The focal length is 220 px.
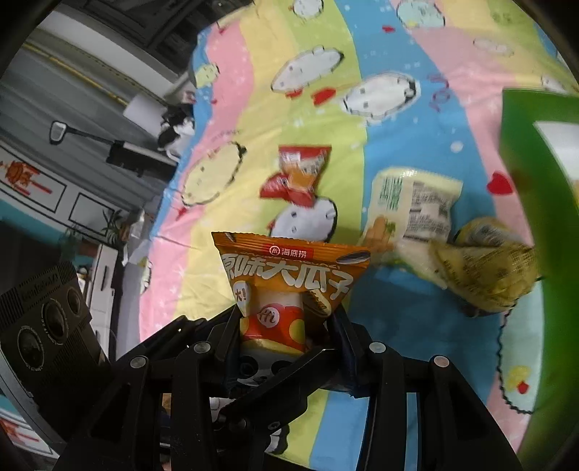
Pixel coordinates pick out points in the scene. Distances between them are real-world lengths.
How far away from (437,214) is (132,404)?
17.6 cm

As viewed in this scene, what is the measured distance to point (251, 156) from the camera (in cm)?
30.1

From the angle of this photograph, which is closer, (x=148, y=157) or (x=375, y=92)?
(x=375, y=92)

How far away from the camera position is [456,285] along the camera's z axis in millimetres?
92

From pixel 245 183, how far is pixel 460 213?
0.250 metres

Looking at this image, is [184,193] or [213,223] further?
[184,193]

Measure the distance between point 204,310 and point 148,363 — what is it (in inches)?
7.51

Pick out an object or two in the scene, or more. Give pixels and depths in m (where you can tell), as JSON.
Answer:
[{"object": "crumpled yellow packet", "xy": [485, 268]}, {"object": "red packet", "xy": [300, 174], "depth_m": 0.210}, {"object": "striped cartoon bedspread", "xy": [253, 90], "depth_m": 0.401}, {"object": "orange snack packet", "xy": [289, 272], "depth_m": 0.097}, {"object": "pale green-and-white packet", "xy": [413, 206], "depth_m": 0.133}, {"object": "green box", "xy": [535, 180]}]

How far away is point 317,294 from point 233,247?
0.151 ft

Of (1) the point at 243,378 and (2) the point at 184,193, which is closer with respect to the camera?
(1) the point at 243,378

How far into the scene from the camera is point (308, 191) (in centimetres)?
20.5

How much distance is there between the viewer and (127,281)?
5.059 feet

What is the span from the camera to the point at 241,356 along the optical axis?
0.274 ft

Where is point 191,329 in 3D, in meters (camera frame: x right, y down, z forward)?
(-0.059, 0.050, 0.122)

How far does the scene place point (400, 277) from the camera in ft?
0.467

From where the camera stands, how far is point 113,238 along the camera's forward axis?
5.478ft

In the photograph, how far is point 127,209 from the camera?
5.942ft

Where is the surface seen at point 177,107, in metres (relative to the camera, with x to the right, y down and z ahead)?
(-0.334, -0.425, 0.518)
